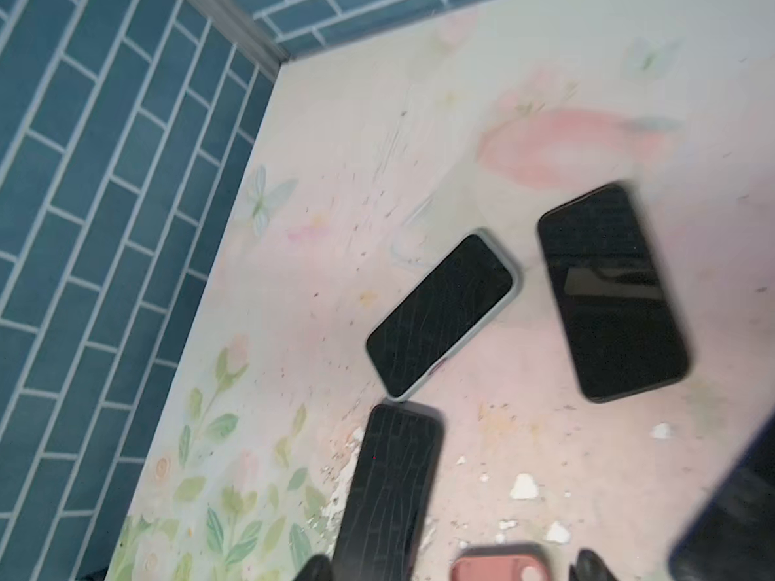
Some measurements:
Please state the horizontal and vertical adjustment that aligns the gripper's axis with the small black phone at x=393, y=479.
Left by 4.0 cm; down by 18.5 cm
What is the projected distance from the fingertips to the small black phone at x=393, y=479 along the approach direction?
21.0 cm
